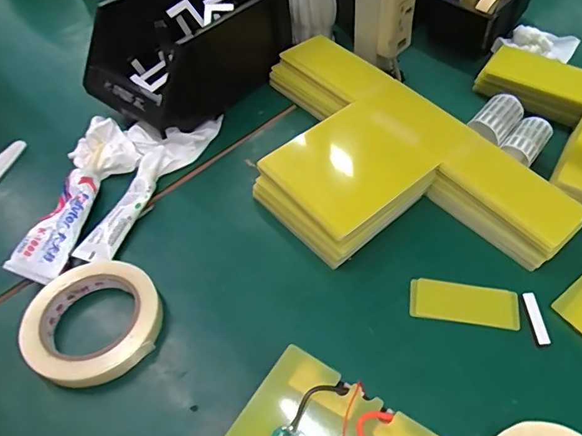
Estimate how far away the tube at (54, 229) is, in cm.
49.3
